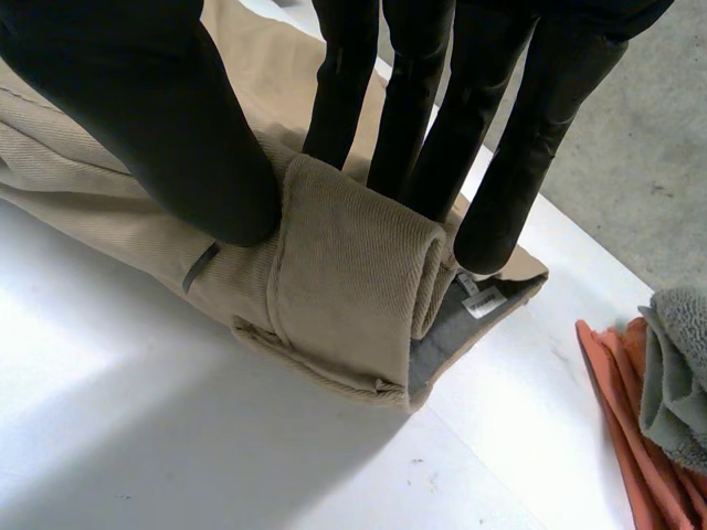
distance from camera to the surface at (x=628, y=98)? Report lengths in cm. Close to 59.1 centimetres.
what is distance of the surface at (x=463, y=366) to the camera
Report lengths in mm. That's 278 millimetres.
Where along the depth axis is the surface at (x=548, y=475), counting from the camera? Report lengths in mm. Somewhere near 251 millimetres.
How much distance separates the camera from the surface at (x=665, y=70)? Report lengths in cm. Close to 56.1 centimetres.
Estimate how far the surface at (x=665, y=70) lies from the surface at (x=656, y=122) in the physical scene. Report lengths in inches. Roughly 2.5 inches.
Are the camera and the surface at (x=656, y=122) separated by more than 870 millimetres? no
